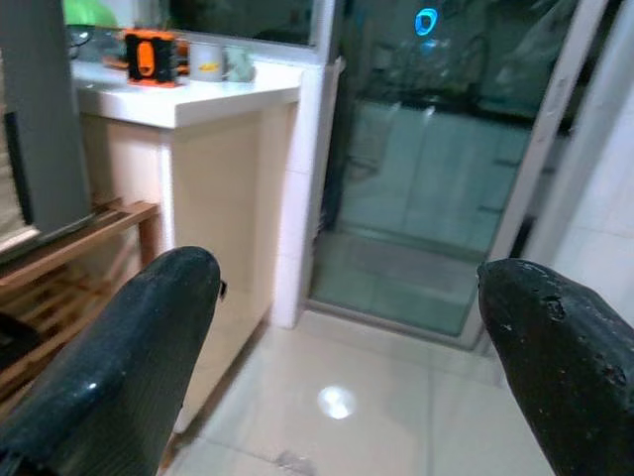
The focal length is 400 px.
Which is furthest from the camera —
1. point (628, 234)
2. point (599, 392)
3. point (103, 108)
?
point (628, 234)

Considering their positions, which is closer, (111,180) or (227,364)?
(111,180)

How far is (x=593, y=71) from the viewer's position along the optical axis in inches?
33.84

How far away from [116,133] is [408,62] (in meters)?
0.707

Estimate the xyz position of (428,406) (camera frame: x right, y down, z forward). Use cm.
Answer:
(28.4, 44.3, 102.1)

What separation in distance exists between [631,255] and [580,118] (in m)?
0.318

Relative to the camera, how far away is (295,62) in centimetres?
93.6

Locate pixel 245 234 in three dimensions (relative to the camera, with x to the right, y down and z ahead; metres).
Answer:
(-0.160, 0.002, 0.880)

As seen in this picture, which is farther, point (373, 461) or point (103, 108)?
point (373, 461)

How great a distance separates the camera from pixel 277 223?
1052 millimetres

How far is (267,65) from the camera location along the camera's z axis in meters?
0.943

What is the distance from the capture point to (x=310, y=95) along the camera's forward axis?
3.100 ft

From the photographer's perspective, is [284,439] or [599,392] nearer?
[599,392]

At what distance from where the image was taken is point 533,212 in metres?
0.999

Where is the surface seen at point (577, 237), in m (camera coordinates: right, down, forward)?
(0.566, 0.008, 0.868)

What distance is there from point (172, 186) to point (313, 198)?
522 millimetres

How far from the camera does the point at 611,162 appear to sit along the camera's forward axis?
80.7cm

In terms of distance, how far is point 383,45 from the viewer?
970mm

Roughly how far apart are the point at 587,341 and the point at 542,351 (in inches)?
0.46

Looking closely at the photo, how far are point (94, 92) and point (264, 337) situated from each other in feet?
2.761

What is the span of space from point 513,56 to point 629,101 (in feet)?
0.827

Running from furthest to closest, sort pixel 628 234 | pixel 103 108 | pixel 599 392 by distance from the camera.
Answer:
pixel 628 234
pixel 103 108
pixel 599 392

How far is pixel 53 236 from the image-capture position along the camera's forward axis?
45.8cm
